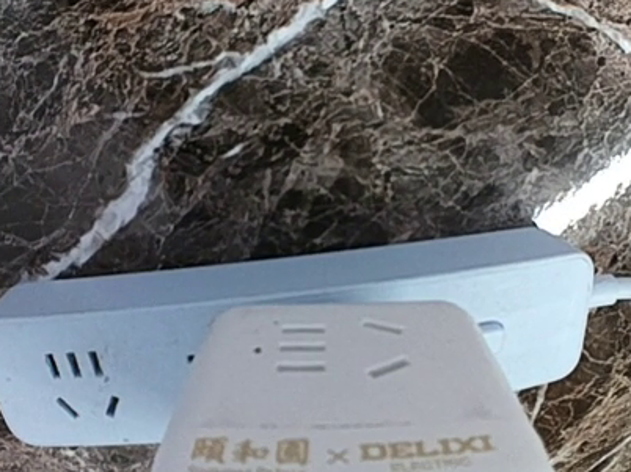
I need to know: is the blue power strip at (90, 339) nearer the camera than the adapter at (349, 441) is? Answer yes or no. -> No
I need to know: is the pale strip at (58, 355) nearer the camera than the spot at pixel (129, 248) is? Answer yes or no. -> Yes
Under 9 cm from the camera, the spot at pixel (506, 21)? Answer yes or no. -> No
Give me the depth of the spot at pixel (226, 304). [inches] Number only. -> 5.1
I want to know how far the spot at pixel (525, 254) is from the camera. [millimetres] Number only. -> 138
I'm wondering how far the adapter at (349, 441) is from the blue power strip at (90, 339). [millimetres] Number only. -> 85
